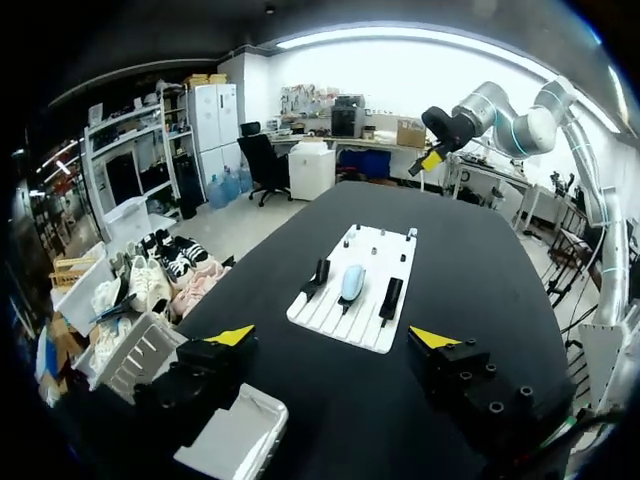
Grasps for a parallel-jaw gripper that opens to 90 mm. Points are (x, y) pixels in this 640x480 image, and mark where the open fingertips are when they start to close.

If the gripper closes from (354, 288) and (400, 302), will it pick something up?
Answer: No

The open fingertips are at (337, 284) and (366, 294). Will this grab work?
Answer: Yes

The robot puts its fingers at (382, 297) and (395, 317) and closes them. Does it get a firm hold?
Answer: No

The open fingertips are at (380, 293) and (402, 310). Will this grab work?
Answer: Yes

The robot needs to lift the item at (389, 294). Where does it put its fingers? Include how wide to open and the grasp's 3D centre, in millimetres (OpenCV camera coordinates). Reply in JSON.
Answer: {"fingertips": [[375, 303], [402, 310]], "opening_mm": 42, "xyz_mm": [80, 82, 297]}

